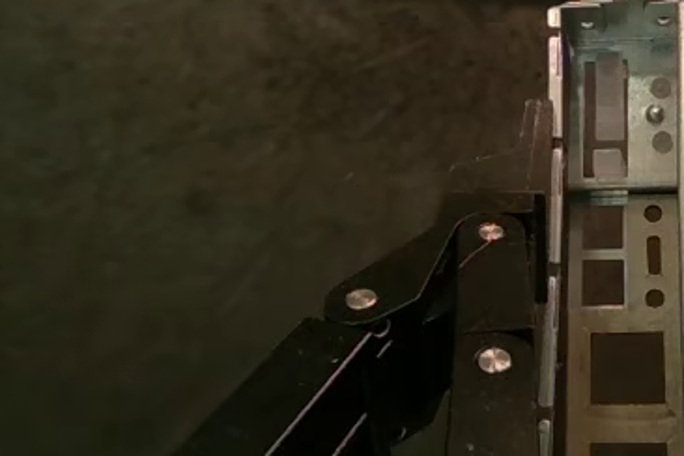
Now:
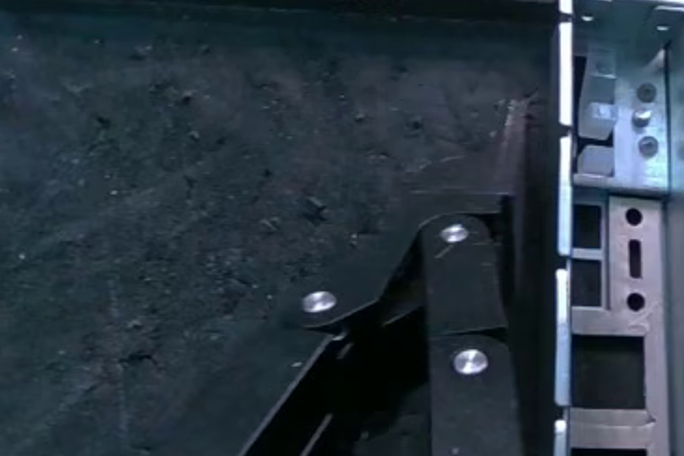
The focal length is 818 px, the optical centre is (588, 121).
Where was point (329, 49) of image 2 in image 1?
out of view
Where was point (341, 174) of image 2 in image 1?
[480, 48]
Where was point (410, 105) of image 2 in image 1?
[511, 23]
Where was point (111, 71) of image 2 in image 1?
[386, 3]
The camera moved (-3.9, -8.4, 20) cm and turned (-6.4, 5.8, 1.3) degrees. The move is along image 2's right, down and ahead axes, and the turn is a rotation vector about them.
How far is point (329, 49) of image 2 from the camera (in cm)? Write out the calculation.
Match in image 1: out of view, so can't triangulate
Depth by eye ≈ 17.5 cm
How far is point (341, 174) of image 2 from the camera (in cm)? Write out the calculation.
Match in image 1: (480, 48)
Lens distortion: small
Corrected for the turn = (480, 48) rotated by (6.4, -5.8, -1.3) degrees = (389, -44)
Disparity in y = -44 − 174 = -218 px
Pixels from centre = -44 − 121 = -165 px
Depth = (focal length × move down − pixels from centre × move ahead) / disparity = (818 × (-8.4) − (-165) × 20) / (-218) = (-6871.2 − (-3300)) / (-218) = -3571.2 / (-218) = 16.4 cm
